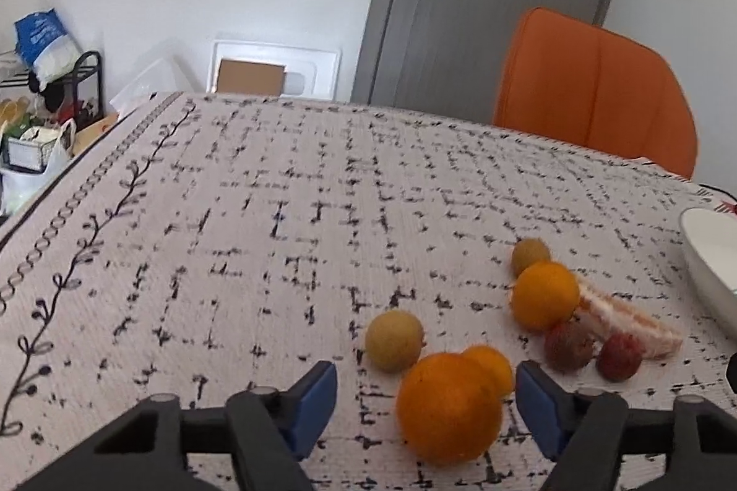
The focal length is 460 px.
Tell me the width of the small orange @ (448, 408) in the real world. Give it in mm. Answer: Somewhere near 36 mm.
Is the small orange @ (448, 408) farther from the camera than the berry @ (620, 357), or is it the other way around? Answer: I'd go with the berry.
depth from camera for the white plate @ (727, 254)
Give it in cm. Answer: About 37.4 cm from the camera.
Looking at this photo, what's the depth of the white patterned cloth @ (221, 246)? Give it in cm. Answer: The depth is 23.4 cm.
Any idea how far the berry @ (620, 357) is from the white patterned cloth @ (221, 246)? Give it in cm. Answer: They're about 22.1 cm apart.
